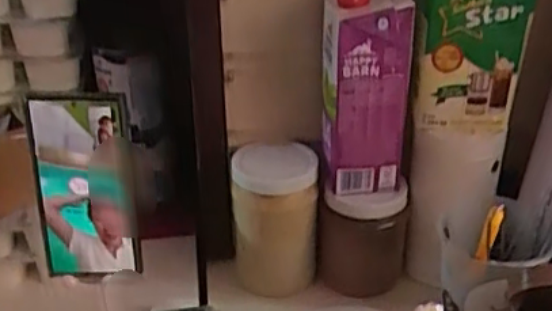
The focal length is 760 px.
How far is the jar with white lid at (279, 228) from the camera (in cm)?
81.3
